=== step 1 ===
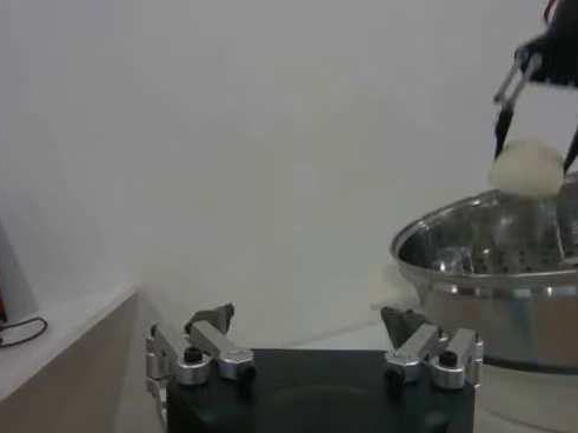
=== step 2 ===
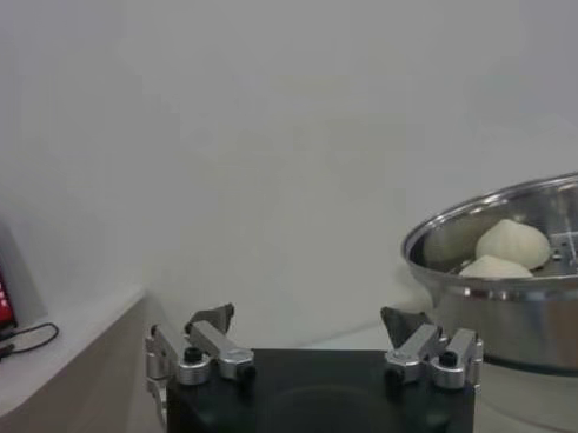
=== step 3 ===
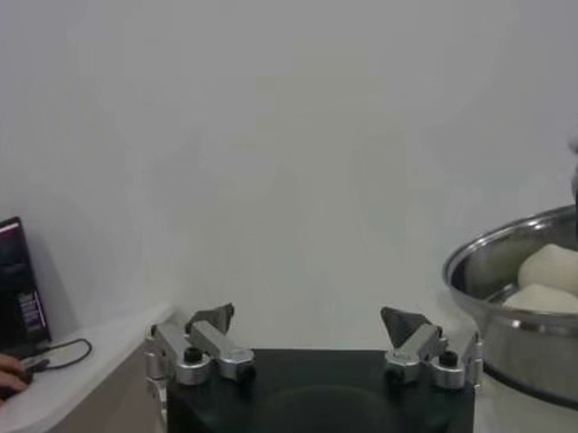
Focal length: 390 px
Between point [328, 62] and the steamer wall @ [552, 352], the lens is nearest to the steamer wall @ [552, 352].
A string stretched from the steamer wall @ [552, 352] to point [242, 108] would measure fifty-seven centimetres.
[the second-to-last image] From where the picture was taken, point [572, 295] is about twenty-four centimetres away.
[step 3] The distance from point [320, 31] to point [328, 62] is five centimetres.
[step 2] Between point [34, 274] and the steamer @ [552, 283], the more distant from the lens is point [34, 274].
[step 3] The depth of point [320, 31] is sixty-five centimetres.
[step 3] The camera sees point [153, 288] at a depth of seventy-four centimetres.
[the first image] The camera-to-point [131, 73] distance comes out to sixty-eight centimetres.
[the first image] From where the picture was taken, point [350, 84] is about sixty-six centimetres away.
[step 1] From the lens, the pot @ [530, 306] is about twenty-five centimetres away.
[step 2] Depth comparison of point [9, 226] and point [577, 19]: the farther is point [9, 226].
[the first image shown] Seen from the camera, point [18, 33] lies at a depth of sixty-eight centimetres.
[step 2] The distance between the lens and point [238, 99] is sixty-seven centimetres.
